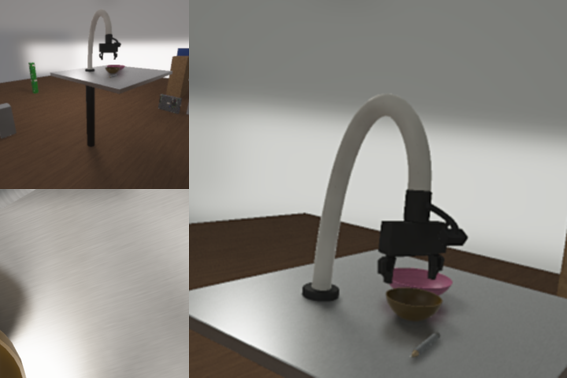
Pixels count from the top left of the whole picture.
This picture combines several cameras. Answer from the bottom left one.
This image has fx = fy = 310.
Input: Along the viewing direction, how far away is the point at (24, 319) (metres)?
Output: 0.264m
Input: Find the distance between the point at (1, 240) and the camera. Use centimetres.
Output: 22.6cm
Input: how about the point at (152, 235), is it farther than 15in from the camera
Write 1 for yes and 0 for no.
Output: 0
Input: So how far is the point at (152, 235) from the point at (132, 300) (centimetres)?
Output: 5.8cm
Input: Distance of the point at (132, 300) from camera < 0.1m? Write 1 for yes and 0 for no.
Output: 0
